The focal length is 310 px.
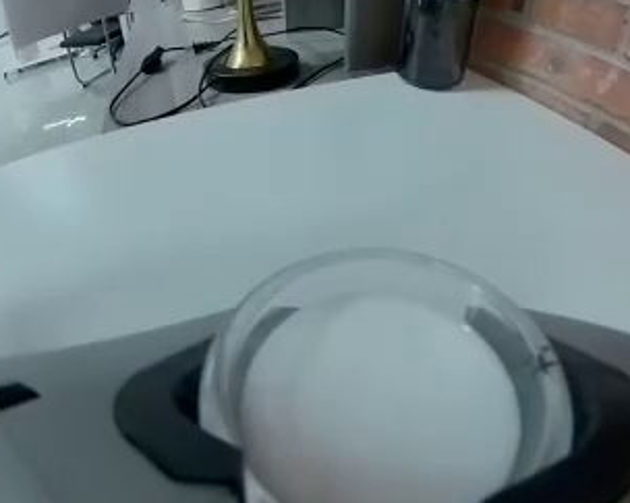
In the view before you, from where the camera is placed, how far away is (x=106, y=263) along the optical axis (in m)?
0.176

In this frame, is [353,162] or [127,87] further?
[127,87]

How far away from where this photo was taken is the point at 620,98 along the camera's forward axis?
18.5 cm

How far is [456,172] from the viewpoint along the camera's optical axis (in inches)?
8.17

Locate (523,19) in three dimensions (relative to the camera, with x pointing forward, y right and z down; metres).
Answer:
(0.232, 0.230, -0.248)

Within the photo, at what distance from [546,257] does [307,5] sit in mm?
616

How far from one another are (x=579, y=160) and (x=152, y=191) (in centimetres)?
34.5

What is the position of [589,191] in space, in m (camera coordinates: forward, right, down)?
(0.183, 0.209, -0.033)

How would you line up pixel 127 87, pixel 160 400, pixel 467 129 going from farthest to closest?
pixel 127 87 → pixel 467 129 → pixel 160 400

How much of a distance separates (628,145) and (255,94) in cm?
42.1

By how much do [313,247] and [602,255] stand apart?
178 mm

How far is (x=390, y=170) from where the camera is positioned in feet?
0.701

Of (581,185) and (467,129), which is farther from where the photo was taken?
(467,129)

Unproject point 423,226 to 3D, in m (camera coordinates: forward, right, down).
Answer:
(0.181, 0.064, -0.013)

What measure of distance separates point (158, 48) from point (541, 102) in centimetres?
56.1

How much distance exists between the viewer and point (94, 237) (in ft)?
0.621

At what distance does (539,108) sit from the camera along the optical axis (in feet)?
0.859

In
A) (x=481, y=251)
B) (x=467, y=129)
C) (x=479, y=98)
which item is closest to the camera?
(x=481, y=251)

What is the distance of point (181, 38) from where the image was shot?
533mm

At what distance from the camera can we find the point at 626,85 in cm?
17.3

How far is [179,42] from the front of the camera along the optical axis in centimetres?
51.6

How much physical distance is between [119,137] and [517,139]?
36.5 centimetres
